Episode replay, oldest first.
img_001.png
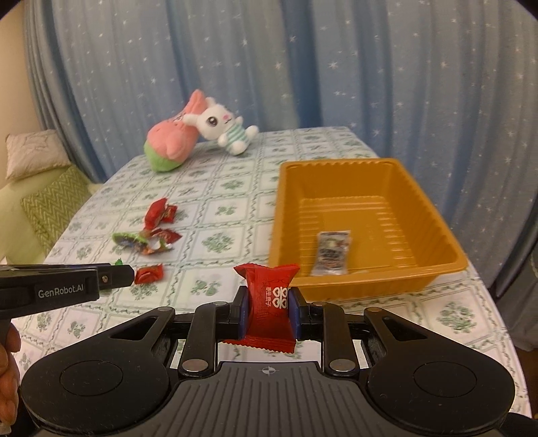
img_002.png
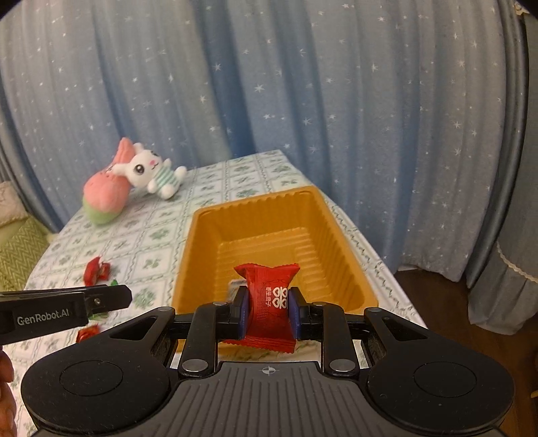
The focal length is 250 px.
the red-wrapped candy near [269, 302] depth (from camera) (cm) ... 12.7
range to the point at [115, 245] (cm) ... 50.3
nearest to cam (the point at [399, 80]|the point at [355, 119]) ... point at [399, 80]
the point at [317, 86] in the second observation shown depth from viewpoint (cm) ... 73.6
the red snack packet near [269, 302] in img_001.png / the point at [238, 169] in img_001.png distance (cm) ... 49.0
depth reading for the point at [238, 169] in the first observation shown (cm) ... 57.5
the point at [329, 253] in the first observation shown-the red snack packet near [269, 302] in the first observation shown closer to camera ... red snack packet near [269, 302] in the first observation shown
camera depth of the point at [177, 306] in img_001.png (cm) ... 29.9
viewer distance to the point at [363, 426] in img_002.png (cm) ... 3.6
